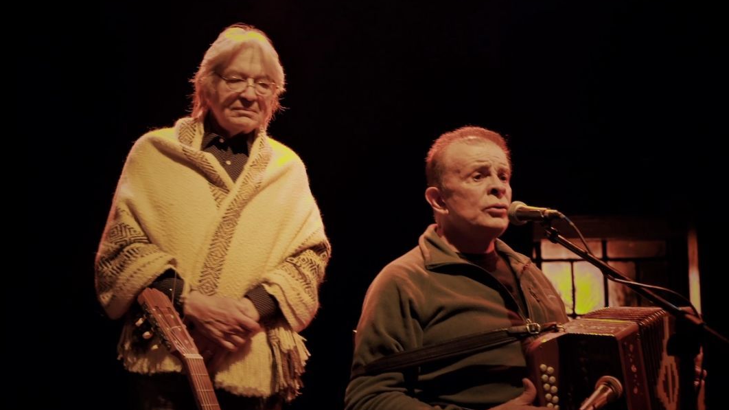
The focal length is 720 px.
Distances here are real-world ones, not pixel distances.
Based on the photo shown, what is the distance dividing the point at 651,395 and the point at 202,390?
1315 mm

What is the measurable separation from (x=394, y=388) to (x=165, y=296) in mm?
767

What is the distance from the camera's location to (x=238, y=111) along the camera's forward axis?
7.67 ft

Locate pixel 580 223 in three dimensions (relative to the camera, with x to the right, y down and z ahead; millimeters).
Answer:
(1332, 114, 4440)

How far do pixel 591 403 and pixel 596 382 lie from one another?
4.7 inches

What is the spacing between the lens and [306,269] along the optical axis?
2281 millimetres

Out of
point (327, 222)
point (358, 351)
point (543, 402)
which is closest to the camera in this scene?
point (543, 402)

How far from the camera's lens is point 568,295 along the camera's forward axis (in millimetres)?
4471

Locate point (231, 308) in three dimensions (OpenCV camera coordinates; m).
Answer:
(-0.39, 0.30, 2.12)

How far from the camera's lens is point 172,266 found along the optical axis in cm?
214

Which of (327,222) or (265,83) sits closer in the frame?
(265,83)

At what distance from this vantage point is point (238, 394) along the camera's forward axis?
6.99 ft

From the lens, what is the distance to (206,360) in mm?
2152

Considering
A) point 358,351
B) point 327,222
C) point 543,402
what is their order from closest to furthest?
point 543,402 < point 358,351 < point 327,222

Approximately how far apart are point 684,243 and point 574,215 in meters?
0.66

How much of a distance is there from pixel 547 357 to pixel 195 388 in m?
0.97

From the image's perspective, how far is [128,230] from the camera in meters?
2.15

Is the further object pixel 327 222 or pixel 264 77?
pixel 327 222

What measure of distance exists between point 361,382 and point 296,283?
0.40m

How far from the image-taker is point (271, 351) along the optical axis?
220cm

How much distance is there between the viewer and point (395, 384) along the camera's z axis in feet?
7.57

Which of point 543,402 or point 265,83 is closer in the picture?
point 543,402

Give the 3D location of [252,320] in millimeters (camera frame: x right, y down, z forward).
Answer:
(-330, 339, 2130)
